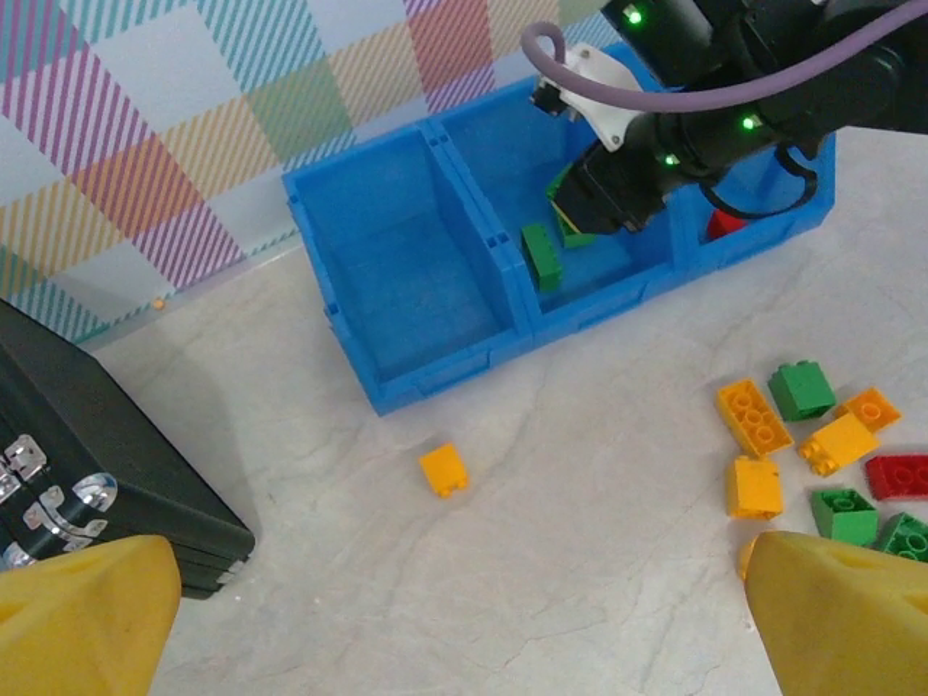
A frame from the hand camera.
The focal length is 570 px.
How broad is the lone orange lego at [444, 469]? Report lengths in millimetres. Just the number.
33
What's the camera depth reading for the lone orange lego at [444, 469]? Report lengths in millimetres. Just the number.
481
